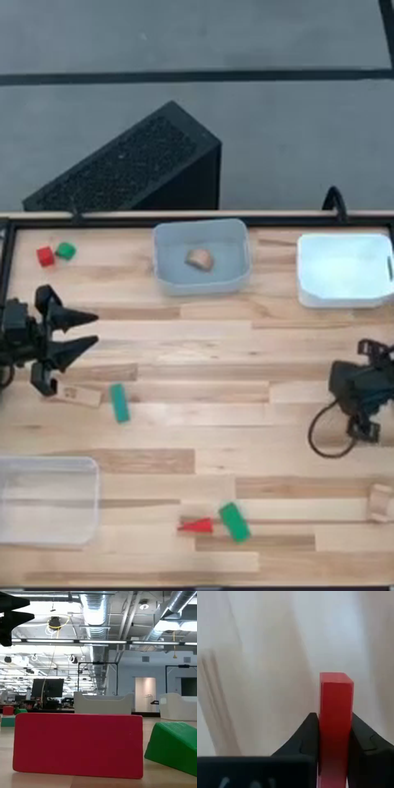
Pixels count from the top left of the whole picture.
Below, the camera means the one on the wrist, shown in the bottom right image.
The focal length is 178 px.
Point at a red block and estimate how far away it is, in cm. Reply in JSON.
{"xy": [335, 714], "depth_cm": 7.8}
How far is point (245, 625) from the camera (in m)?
0.134
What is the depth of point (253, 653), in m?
0.136
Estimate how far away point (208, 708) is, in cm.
13.9
